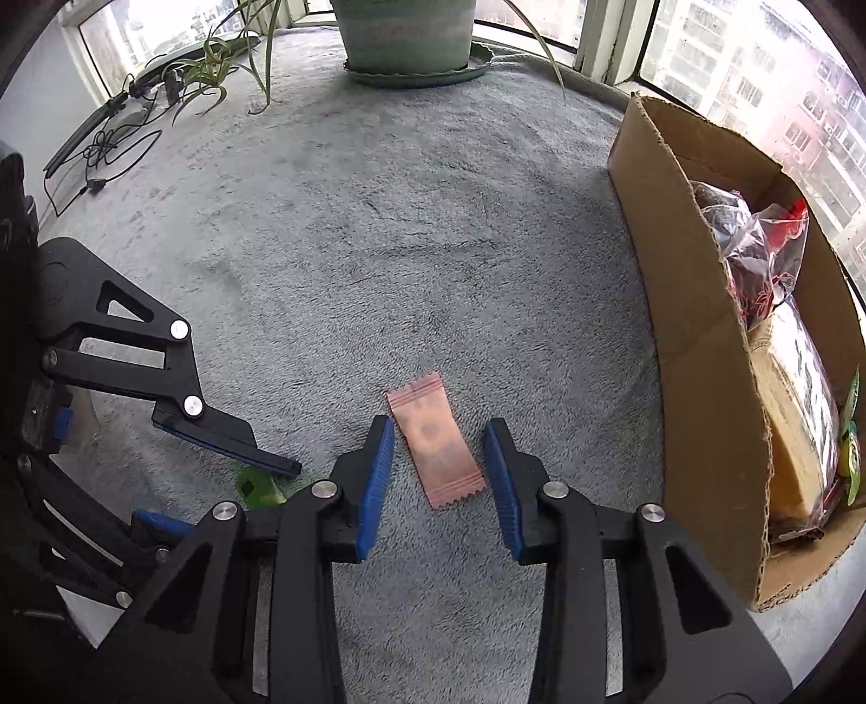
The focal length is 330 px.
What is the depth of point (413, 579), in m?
0.102
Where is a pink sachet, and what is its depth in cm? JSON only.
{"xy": [435, 442], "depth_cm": 12.1}
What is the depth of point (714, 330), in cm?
8.6
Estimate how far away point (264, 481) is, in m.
0.115
